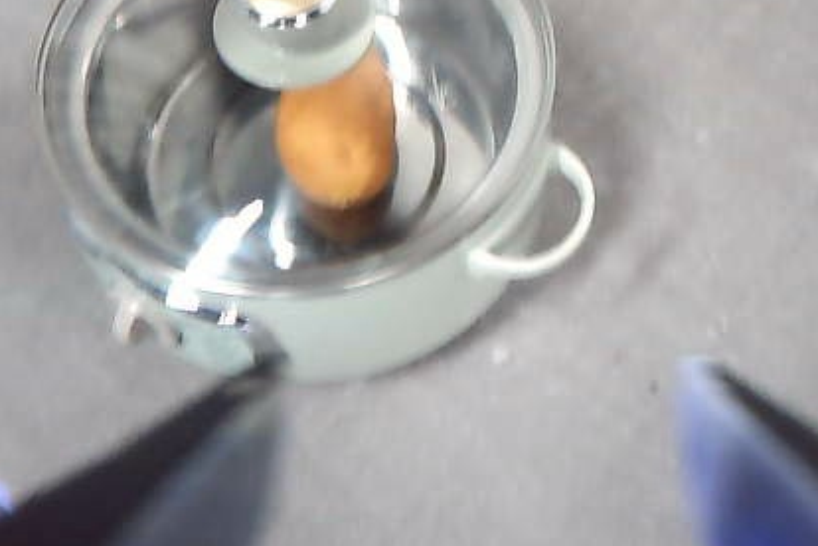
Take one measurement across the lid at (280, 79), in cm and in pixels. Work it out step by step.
Physical size ≈ 23.3 cm
Edges: (44, 114), (552, 39)
Size in pixels = √((552 − 44)² + (114 − 39)²) = 514 px
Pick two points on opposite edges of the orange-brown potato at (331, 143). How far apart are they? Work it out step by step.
Physical size ≈ 6.2 cm
Edges: (283, 167), (393, 113)
Size in pixels = √((393 − 283)² + (167 − 113)²) = 123 px
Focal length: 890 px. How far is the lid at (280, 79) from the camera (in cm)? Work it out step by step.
Distance from the camera = focal length × physical size / size in pixels = 890 × 23.3 / 514 = 40.3 cm
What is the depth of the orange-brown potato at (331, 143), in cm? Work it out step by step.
Distance from the camera = focal length × physical size / size in pixels = 890 × 6.2 / 123 = 44.9 cm
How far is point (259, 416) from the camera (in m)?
0.11
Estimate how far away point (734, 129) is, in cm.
56.9
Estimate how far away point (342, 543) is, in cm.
45.2
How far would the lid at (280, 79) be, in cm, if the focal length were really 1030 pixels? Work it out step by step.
Distance from the camera = focal length × physical size / size in pixels = 1030 × 23.3 / 514 = 46.7 cm
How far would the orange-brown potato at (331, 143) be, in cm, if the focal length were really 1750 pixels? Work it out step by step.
Distance from the camera = focal length × physical size / size in pixels = 1750 × 6.2 / 123 = 88.2 cm
